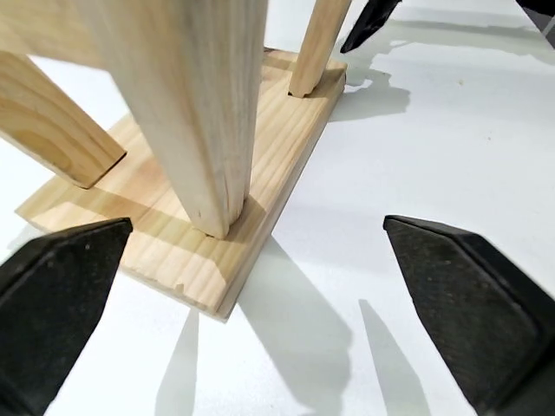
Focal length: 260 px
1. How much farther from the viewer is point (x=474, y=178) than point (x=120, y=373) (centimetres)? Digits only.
6.5
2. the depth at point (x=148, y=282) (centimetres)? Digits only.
14.4
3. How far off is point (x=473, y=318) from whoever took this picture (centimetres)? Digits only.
5.8
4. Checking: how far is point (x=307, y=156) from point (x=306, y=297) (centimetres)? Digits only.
11.1
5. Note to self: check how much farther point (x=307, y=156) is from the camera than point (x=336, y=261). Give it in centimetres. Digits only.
4.8
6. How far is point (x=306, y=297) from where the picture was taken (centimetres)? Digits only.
14.7
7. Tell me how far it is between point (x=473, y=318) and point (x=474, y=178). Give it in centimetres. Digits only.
17.7
